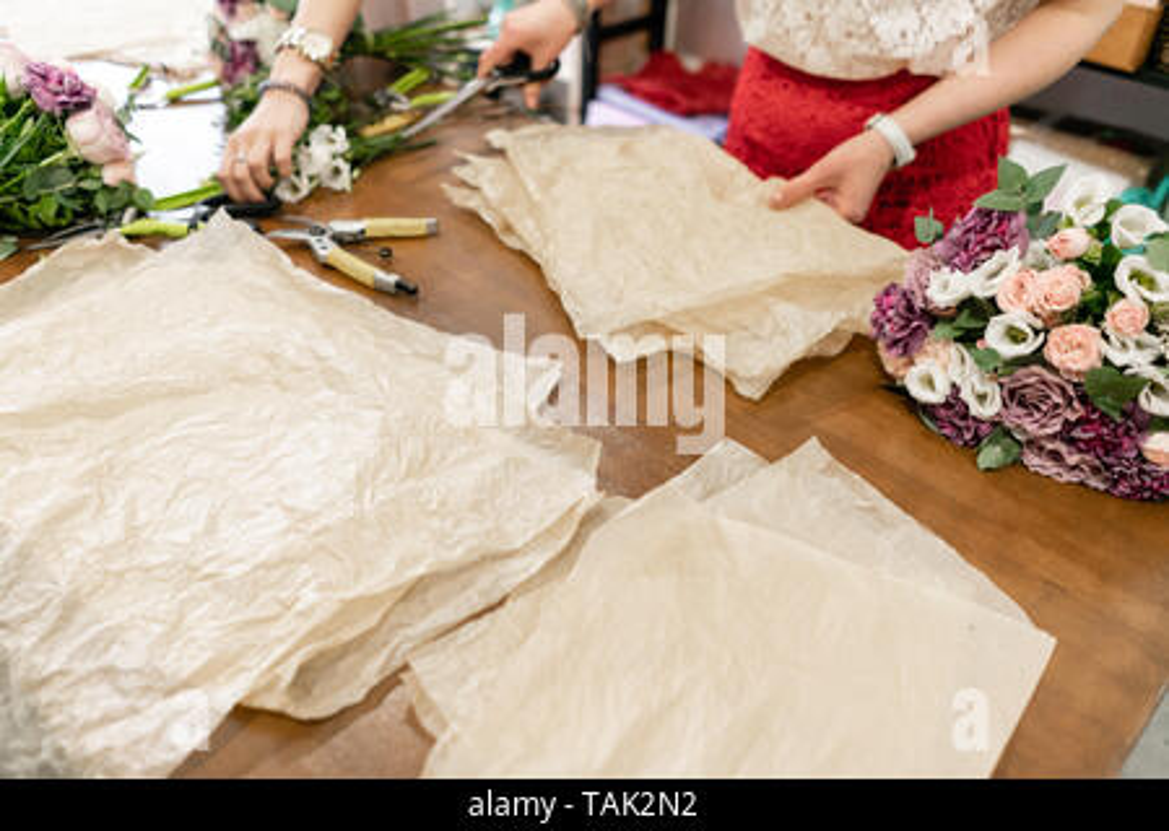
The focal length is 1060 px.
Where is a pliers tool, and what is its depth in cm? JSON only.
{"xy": [351, 235], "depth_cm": 107.9}
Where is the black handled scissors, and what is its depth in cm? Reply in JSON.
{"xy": [487, 86], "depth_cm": 128.7}
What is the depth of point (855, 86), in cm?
119.0
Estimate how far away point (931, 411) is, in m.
0.909
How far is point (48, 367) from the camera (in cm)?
83.2
